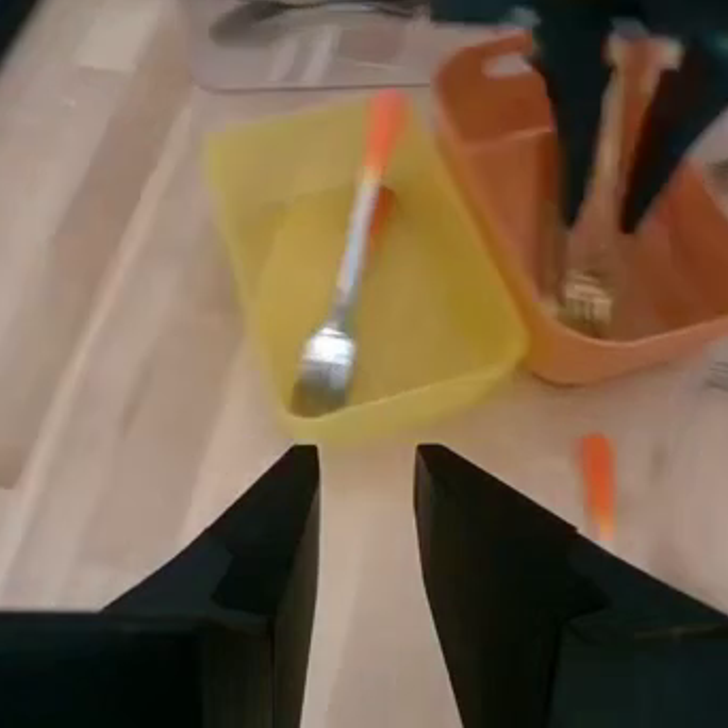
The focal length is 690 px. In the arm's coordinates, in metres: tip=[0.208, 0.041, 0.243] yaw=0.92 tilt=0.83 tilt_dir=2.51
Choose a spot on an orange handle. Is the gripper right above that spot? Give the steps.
Orange handle: at (382, 128)
Where the gripper would land: (334, 636)
Error right in the image: about 0.031 m
Error up in the image: about 0.263 m
Image right, in the arm's axes = (cos(yaw), sin(yaw)) = (cos(0.92), sin(0.92)) = (0.606, 0.796)
Image up, in the arm's axes = (-sin(yaw), cos(yaw)) = (-0.796, 0.606)
Move = error right * image right + error up * image up = 0.031 * (0.606, 0.796) + 0.263 * (-0.796, 0.606) = (-0.191, 0.184) m
New position = tip + move = (0.208, 0.041) + (-0.191, 0.184) = (0.017, 0.225) m
Length of the move = sqrt((-0.191)^2 + 0.184^2) = 0.265 m
Lined up (within 0.02 m)? 0.265 >= 0.02, so no
